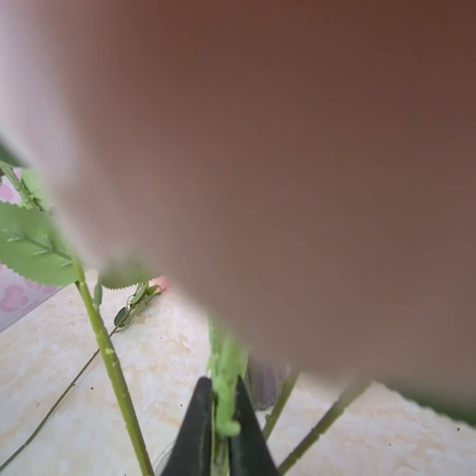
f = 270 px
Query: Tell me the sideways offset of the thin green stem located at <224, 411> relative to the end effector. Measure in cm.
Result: right 0.3 centimetres
